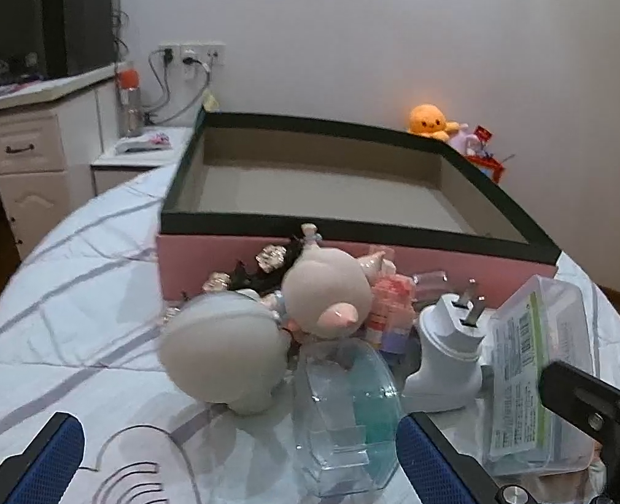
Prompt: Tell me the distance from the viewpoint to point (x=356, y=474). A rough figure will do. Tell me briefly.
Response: The range from the camera to point (x=356, y=474) is 12 centimeters.

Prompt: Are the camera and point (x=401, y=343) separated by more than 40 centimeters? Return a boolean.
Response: false

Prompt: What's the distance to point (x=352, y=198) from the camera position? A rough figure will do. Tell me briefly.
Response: Point (x=352, y=198) has a depth from the camera of 36 centimeters.

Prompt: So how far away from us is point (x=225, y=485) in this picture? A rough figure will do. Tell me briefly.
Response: The camera is separated from point (x=225, y=485) by 13 centimeters.

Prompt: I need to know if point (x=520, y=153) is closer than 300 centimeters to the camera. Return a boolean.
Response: true

